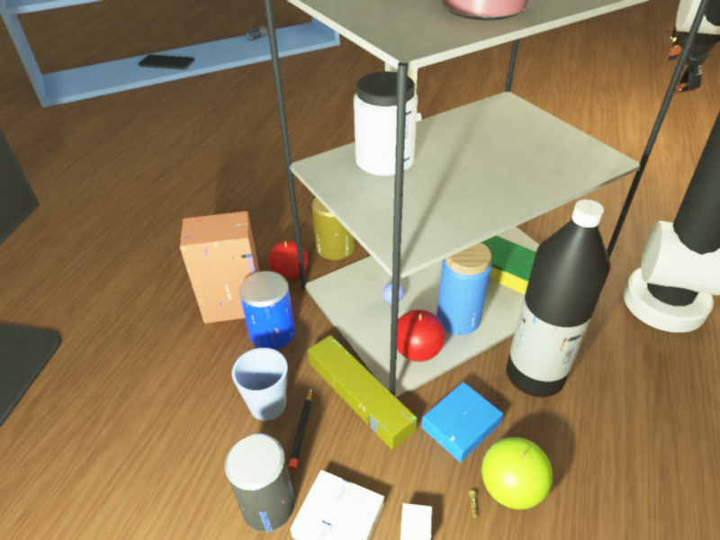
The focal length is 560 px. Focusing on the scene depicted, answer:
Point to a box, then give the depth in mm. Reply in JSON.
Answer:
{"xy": [363, 391], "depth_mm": 781}

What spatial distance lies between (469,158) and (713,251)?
382 mm

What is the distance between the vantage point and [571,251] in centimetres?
64.5

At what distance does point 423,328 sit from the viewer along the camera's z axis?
0.808 meters

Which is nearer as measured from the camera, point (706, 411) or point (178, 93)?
point (706, 411)

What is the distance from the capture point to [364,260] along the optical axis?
1.023 metres

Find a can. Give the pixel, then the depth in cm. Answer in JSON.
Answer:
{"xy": [267, 310], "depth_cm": 81.7}

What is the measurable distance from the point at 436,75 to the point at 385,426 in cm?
116.9

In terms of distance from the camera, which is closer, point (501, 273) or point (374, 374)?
point (374, 374)

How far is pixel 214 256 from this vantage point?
835 mm

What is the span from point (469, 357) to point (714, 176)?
0.422 meters

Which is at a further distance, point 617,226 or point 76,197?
point 76,197

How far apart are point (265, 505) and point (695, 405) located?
2.016ft

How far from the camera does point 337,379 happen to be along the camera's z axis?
79.8cm

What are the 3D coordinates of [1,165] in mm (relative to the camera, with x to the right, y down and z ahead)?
(-543, -159, 841)

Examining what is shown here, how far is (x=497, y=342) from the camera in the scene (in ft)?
2.891

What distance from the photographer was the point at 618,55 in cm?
167.4

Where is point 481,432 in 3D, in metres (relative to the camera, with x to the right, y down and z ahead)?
(0.161, 0.216, 0.740)

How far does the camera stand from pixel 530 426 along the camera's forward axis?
0.777 m

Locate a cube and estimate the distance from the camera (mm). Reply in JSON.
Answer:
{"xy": [416, 522], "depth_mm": 651}
